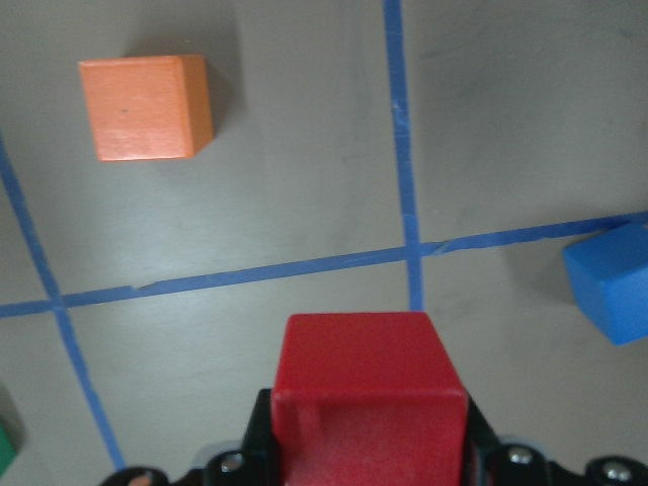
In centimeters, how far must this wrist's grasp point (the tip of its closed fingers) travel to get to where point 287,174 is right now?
17.0

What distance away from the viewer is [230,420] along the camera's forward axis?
36.5 centimetres

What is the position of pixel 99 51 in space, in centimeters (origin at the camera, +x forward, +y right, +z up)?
(26.4, -12.7, 10.8)

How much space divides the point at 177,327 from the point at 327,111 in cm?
18.1

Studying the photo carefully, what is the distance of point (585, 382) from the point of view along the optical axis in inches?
13.96

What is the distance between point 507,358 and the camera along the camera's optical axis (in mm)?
346

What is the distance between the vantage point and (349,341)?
14.3cm

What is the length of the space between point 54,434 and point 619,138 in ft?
1.491

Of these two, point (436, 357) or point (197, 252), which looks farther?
point (197, 252)

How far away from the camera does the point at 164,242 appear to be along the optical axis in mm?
308

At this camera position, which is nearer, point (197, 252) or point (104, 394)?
point (197, 252)

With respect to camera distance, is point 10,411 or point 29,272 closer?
point 29,272

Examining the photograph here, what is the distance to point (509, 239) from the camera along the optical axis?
31.0cm

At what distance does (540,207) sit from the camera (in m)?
0.302

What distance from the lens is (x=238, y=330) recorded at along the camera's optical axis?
334 millimetres

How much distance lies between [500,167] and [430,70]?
74 millimetres

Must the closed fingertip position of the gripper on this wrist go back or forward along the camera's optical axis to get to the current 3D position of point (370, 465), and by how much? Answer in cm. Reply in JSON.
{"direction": "back", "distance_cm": 3.4}

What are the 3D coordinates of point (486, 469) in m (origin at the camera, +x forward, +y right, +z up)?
(0.112, 0.038, -0.054)

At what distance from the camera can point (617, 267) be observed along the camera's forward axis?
272 mm

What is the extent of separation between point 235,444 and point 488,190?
27.2cm

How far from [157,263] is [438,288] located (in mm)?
191

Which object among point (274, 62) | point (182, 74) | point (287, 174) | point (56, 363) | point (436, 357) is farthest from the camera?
point (56, 363)

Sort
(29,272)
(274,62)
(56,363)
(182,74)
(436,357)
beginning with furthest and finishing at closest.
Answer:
(56,363) → (29,272) → (274,62) → (182,74) → (436,357)

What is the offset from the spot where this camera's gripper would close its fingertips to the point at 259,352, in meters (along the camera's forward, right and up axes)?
(0.181, -0.060, -0.022)

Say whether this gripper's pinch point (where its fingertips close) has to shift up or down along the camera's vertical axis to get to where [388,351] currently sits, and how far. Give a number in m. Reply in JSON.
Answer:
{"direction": "up", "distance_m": 0.026}

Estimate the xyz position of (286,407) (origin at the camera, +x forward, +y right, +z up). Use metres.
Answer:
(0.121, -0.010, -0.042)

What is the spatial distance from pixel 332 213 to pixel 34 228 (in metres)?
0.193
